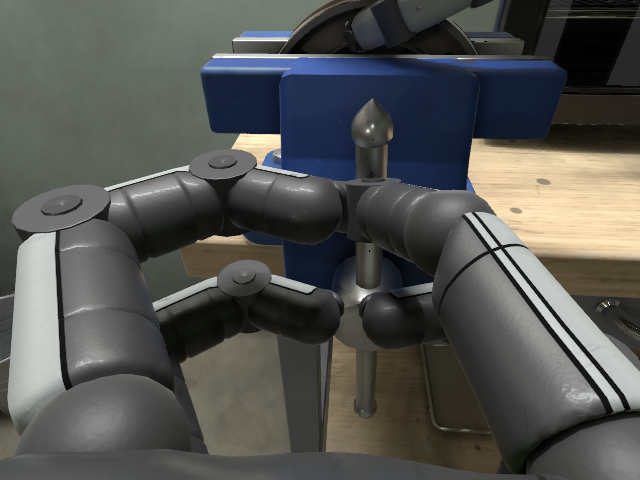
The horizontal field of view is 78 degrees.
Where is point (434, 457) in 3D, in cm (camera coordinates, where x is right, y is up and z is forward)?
(22.7, -43.1, 78.0)

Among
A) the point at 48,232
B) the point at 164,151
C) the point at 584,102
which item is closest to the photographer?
the point at 48,232

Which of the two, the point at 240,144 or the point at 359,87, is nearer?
the point at 359,87

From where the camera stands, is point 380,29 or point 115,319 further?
point 380,29

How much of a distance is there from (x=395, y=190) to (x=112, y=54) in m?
0.948

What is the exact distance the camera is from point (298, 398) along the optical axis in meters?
0.495

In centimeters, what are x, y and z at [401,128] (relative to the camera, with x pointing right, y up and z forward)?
(3.1, 4.3, 15.0)

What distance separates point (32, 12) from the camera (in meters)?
0.796

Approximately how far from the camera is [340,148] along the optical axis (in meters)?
0.155

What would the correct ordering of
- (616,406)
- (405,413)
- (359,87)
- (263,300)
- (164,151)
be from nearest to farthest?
(616,406) → (263,300) → (359,87) → (405,413) → (164,151)

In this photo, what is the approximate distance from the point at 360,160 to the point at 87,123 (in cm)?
102.4

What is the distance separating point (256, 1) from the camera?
0.752m

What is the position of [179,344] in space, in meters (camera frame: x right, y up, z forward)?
(-0.037, -0.027, 0.103)

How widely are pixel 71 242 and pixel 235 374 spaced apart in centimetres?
123.9

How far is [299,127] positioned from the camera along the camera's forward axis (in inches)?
6.04

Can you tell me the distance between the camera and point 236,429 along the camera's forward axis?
107.8 cm

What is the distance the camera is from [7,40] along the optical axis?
833mm

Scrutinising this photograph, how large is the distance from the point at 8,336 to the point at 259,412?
2.612 ft

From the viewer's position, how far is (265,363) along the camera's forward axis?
4.081 feet

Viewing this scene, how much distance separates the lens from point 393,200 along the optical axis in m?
0.091

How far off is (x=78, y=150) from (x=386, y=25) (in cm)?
105.1

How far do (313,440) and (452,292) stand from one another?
0.567 meters

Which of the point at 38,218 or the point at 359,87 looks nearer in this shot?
the point at 38,218
